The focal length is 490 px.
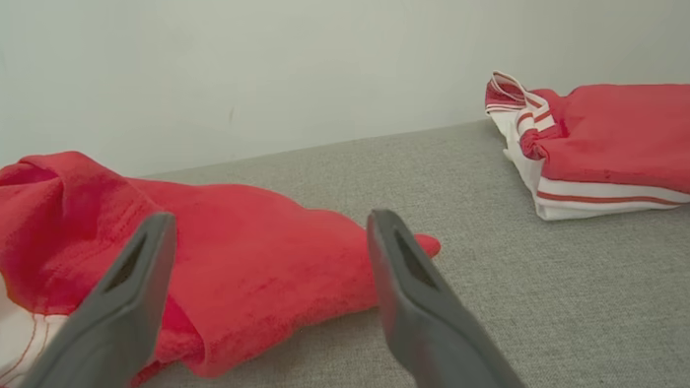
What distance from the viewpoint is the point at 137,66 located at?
1.935ft

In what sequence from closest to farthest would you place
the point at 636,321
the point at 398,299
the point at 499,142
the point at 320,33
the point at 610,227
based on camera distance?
the point at 398,299 < the point at 636,321 < the point at 610,227 < the point at 499,142 < the point at 320,33

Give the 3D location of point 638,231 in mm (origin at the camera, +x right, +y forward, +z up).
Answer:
(163, 285, -22)

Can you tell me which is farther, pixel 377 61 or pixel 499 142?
pixel 377 61

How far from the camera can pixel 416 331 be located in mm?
84

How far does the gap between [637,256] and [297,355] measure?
186 mm

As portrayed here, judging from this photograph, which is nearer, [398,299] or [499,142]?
[398,299]

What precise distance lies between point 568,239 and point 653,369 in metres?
0.09

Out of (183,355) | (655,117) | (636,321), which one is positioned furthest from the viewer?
(655,117)

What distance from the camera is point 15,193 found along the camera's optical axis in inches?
8.11

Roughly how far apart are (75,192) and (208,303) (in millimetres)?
90

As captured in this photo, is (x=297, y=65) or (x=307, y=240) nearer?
(x=307, y=240)

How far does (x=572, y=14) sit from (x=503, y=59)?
8.8cm

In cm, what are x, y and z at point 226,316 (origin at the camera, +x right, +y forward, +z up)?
(-5.0, 19.7, -5.2)

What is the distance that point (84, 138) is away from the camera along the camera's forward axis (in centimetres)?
62.2

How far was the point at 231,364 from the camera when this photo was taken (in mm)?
199

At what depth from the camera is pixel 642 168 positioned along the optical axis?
280 mm

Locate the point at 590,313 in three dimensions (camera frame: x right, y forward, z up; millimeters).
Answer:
(115, 238, -57)

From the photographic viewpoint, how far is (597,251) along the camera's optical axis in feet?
0.90

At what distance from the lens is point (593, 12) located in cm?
59.6

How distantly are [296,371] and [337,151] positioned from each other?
0.26 metres

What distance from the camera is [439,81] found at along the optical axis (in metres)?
0.62

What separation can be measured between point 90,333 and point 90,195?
0.579ft
